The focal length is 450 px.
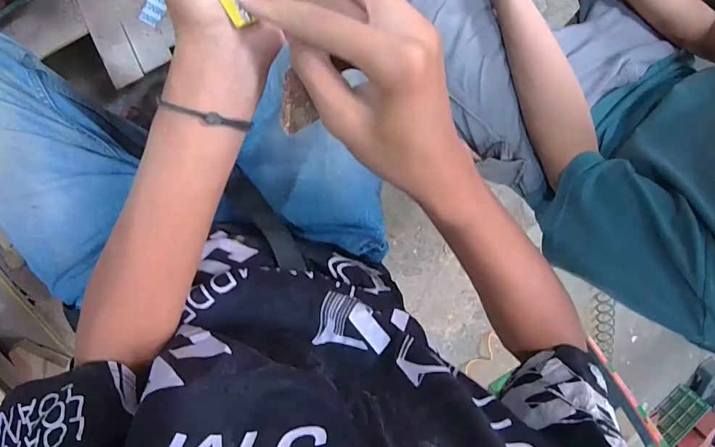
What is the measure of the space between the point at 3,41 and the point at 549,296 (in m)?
0.565

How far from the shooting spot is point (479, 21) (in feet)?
1.483

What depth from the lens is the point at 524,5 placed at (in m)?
0.403

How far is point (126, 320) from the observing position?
0.242 metres

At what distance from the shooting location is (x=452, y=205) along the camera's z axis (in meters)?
0.240

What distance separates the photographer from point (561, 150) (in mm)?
425

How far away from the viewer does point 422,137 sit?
0.203 metres

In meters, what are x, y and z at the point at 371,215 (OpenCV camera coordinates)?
(0.015, -0.008, 0.449)

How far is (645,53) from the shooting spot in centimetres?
47.4

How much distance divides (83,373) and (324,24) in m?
0.242

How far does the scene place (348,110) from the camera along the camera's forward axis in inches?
7.82

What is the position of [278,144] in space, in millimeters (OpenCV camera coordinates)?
(-72, -73, 402)

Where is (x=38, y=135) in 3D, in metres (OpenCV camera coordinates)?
(-0.302, -0.082, 0.341)

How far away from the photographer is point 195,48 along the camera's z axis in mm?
192

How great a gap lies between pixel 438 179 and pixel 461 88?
298mm
